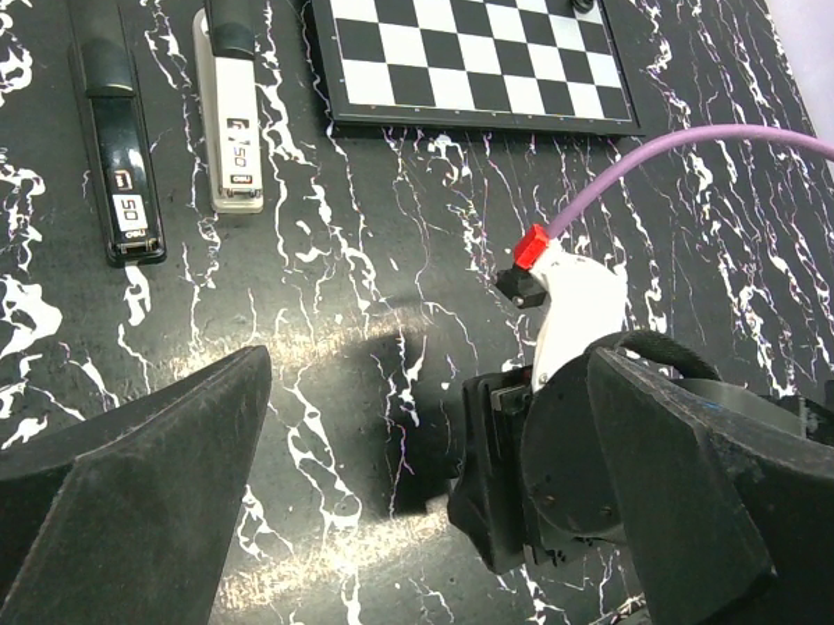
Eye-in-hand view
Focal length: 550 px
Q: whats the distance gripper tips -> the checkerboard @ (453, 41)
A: roughly 37.8 cm
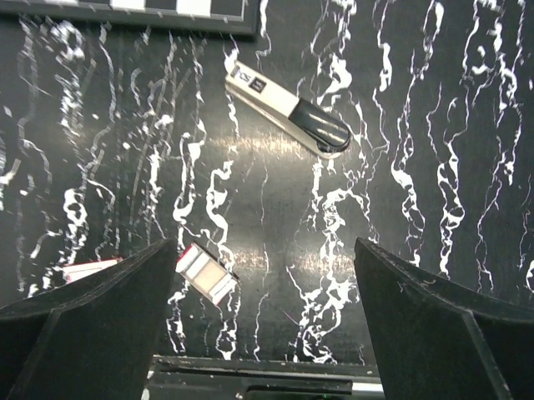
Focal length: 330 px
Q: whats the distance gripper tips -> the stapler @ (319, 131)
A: roughly 20.3 cm
